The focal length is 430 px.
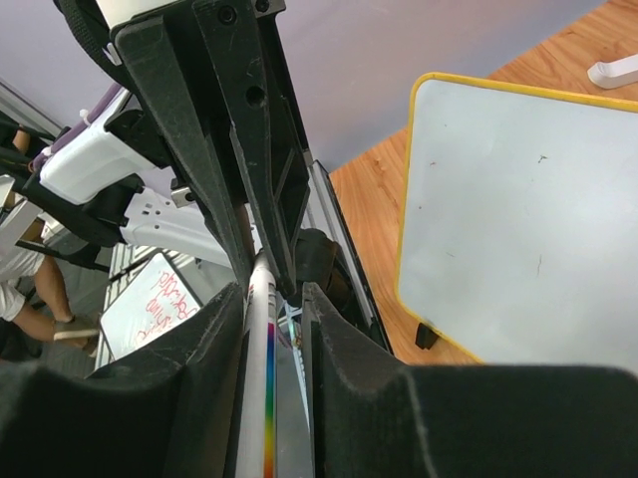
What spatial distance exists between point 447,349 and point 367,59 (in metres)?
0.467

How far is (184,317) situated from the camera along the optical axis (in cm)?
77.8

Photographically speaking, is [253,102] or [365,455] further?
[253,102]

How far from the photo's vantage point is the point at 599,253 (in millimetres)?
326

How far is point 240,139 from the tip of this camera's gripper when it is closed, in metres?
0.065

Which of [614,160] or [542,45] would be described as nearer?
[614,160]

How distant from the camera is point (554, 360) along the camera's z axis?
1.264 feet

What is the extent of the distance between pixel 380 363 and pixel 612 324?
33.1 cm

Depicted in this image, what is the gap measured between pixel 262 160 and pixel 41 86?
62.8 cm

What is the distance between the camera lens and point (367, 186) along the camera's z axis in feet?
2.377

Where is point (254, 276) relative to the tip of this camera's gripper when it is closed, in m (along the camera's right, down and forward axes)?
(-0.008, -0.005, 0.012)

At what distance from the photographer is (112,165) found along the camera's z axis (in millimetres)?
388

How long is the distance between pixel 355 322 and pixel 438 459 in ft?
1.852

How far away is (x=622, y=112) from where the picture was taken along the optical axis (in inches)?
11.33

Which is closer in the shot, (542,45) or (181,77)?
(181,77)

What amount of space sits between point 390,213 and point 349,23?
298 mm

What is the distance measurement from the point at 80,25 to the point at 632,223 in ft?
1.194

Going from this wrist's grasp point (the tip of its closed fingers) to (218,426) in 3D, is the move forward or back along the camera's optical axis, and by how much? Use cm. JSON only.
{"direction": "back", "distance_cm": 5.7}

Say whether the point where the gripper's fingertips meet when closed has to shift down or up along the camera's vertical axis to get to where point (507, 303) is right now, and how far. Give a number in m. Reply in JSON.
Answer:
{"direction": "down", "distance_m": 0.040}

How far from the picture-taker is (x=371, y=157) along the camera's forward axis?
75.6 cm

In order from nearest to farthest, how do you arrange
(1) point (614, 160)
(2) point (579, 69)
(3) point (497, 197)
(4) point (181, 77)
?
1. (4) point (181, 77)
2. (1) point (614, 160)
3. (3) point (497, 197)
4. (2) point (579, 69)

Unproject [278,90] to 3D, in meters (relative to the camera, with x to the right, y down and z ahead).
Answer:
(-0.018, -0.066, 0.190)

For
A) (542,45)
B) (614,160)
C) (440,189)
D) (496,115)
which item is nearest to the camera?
(614,160)

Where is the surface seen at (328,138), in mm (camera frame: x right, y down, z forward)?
(16, -186, 799)

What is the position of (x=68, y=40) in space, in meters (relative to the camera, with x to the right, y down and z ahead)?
(-0.356, -0.283, 0.579)

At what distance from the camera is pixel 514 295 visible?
39.8 cm

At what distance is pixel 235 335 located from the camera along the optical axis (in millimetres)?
115
